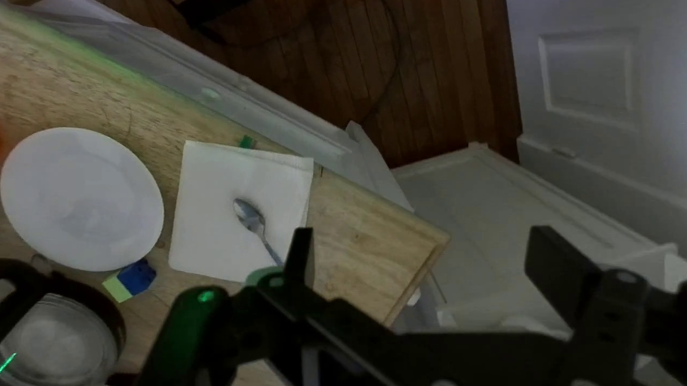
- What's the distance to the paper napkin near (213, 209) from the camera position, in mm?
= 470
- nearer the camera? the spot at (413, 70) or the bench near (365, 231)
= bench near (365, 231)
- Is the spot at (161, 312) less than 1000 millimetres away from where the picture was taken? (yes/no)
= yes
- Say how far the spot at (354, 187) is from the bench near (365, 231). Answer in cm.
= 6.0
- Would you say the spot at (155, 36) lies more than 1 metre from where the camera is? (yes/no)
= no
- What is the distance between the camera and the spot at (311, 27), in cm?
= 133.8
